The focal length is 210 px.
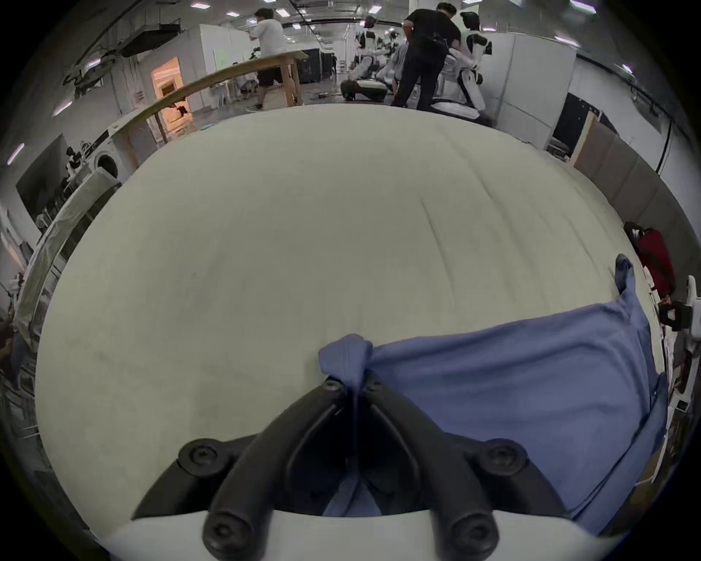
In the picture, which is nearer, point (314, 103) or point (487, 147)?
point (487, 147)

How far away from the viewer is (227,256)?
0.546ft

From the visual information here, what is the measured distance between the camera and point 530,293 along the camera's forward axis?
0.15m

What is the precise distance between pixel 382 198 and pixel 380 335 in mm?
148

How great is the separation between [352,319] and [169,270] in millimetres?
190

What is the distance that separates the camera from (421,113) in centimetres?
51.2

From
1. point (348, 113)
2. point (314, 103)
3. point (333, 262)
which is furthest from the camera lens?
point (314, 103)

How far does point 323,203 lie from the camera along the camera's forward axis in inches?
8.01

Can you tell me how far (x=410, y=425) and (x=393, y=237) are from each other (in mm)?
148

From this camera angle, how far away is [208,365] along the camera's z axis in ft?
0.38

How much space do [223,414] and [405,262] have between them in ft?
0.57

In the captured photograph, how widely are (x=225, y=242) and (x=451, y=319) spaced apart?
8.19 inches

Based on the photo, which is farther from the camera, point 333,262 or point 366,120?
point 366,120

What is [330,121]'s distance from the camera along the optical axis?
0.39m

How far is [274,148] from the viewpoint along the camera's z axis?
301 millimetres

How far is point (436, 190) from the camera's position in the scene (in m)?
0.22

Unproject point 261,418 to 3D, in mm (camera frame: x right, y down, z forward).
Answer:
(-55, 84, 102)

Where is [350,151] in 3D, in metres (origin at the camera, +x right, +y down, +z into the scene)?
(-0.001, -0.200, 0.281)

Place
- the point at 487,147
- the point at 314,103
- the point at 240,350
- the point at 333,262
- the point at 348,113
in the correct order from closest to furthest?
the point at 240,350 < the point at 333,262 < the point at 487,147 < the point at 348,113 < the point at 314,103

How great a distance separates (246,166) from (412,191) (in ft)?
0.82

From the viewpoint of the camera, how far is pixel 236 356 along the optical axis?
0.12m

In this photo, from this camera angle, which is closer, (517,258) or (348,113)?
(517,258)

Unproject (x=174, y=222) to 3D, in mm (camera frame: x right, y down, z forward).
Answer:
(-233, -78, 203)
